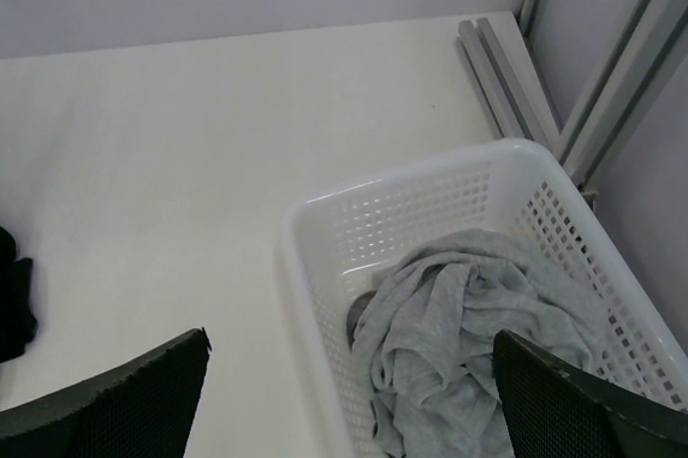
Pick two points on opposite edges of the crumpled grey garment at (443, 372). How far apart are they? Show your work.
Actual size ≈ 20.3 cm
Edge pixels: (381, 451), (539, 253)
Size in the image = √((539 - 381)² + (451 - 253)²) = 253 px
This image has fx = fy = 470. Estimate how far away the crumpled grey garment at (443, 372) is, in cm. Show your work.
Depth = focal length × actual size / size in the image = 470 × 20.3 / 253 = 37.7 cm
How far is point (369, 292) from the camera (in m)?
0.46
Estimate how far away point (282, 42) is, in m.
0.69
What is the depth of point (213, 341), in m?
0.48
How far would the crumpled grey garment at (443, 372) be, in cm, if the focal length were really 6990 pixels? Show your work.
Depth = focal length × actual size / size in the image = 6990 × 20.3 / 253 = 560.9 cm
